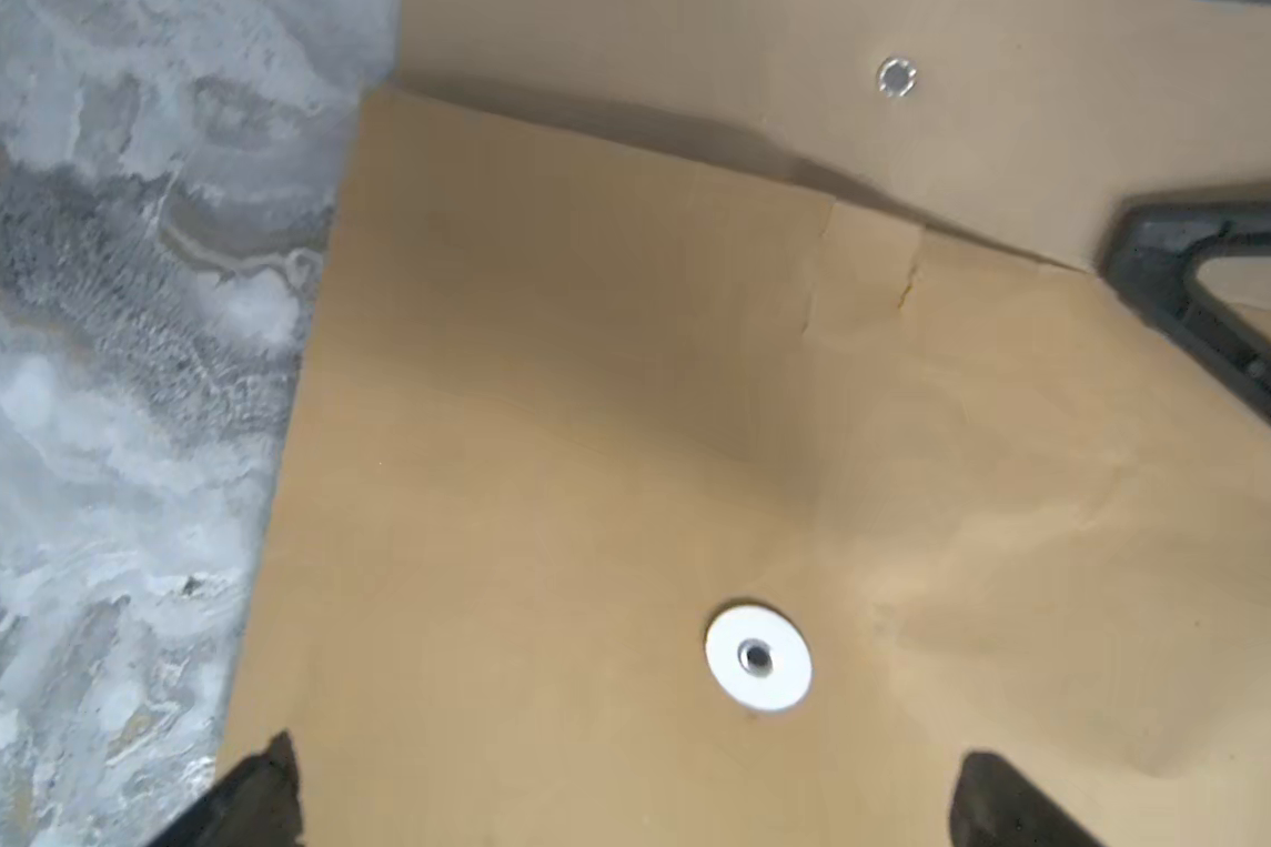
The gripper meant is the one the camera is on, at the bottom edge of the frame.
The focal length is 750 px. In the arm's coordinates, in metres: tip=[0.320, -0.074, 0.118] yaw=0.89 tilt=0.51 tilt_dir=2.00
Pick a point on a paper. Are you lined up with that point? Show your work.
Paper: pixel (667, 390)
Where the gripper would land: (541, 602)
Error right in the image ~ 0.027 m
Error up in the image ~ 0.048 m
Image right, in the arm's axes = (cos(yaw), sin(yaw)) = (cos(0.89), sin(0.89)) = (0.629, 0.777)
Image up, in the arm's axes = (-sin(yaw), cos(yaw)) = (-0.777, 0.629)
Move = error right * image right + error up * image up = 0.027 * (0.629, 0.777) + 0.048 * (-0.777, 0.629) = (-0.020, 0.051) m
Target = tip + move = (0.320, -0.074) + (-0.020, 0.051) = (0.300, -0.023) m
Distance to move = sqrt((-0.020)**2 + 0.051**2) = 0.055 m
Lined up (within 0.02 m)? 0.055 >= 0.02, so no
